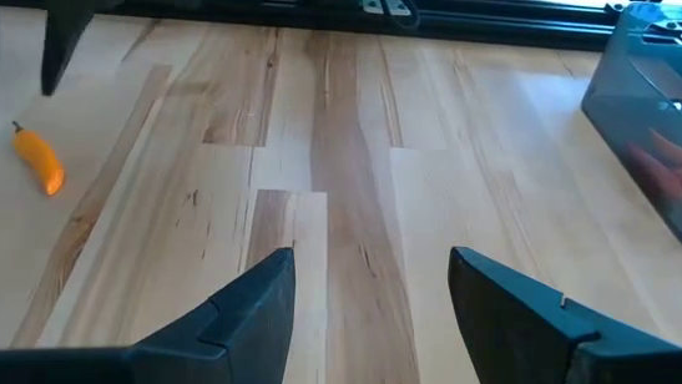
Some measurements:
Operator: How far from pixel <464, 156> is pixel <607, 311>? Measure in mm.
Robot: Roughly 132 millimetres.
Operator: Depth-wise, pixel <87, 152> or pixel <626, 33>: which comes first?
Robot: Pixel <87, 152>.
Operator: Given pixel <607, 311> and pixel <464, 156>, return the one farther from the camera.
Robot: Pixel <464, 156>.
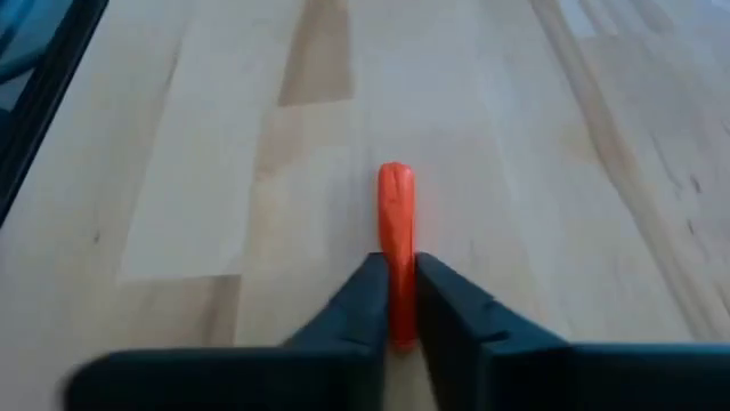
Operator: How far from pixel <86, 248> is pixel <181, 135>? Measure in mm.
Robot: Roughly 48 millimetres.
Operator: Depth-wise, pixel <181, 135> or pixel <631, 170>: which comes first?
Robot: Pixel <631, 170>.
